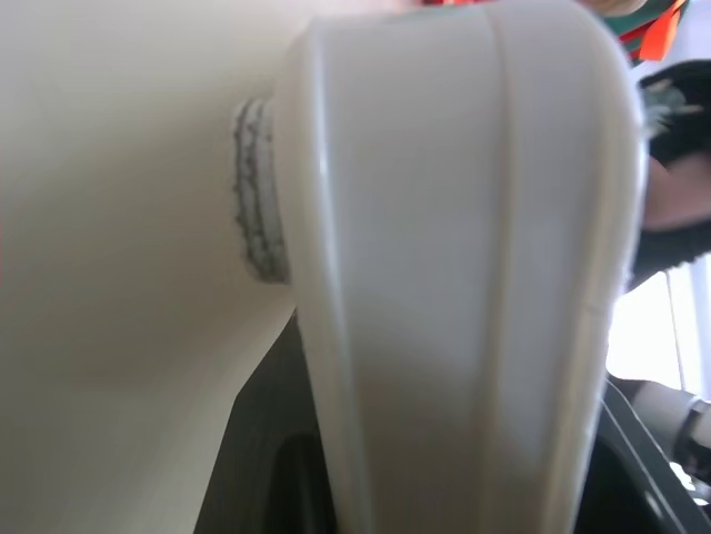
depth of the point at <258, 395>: 6.6 cm
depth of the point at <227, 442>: 6.2 cm
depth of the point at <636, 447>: 6.3 cm
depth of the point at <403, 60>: 5.3 cm
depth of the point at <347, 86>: 5.3 cm
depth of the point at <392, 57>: 5.3 cm
